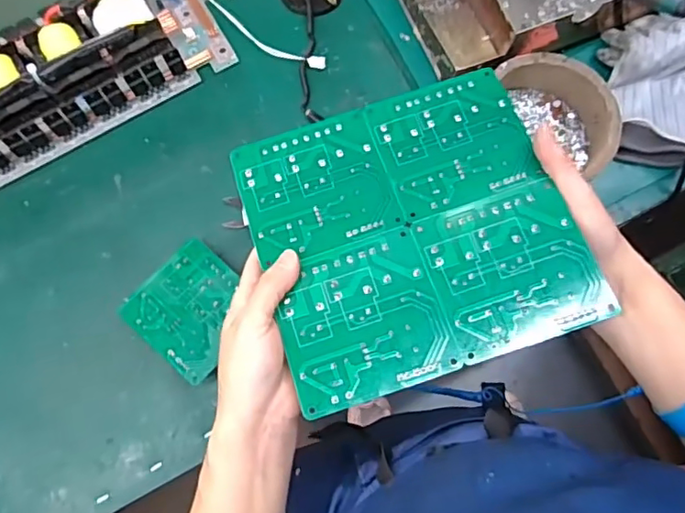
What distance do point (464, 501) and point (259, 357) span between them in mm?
131

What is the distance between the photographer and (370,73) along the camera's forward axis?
54.7 centimetres

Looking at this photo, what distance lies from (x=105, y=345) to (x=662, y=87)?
0.57 m

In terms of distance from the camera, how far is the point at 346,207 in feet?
1.16

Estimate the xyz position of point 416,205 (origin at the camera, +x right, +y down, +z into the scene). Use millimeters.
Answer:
(46, -32, 348)

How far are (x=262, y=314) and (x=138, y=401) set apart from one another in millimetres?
241

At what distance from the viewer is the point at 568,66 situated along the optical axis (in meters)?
0.50

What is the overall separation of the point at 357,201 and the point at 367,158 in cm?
3.1

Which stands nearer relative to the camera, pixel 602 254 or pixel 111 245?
pixel 602 254

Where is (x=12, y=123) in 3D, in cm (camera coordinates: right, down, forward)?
(-30.6, -12.4, 52.0)

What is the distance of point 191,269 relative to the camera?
1.610 feet

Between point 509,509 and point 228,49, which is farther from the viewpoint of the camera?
point 228,49

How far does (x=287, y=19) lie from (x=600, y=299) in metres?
0.41

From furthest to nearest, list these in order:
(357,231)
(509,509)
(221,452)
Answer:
1. (357,231)
2. (221,452)
3. (509,509)

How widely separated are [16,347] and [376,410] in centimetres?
79.8

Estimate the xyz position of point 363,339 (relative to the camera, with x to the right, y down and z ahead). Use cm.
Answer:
(1.2, 4.8, 32.2)

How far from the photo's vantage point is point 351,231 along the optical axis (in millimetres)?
346

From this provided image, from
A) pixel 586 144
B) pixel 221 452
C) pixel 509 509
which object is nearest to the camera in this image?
pixel 509 509

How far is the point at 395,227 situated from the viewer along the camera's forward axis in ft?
1.13

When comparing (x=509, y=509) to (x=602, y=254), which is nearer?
(x=509, y=509)

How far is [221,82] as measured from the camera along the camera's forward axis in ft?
1.79

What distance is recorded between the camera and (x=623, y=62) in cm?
51.3

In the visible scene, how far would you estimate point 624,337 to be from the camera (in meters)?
0.35
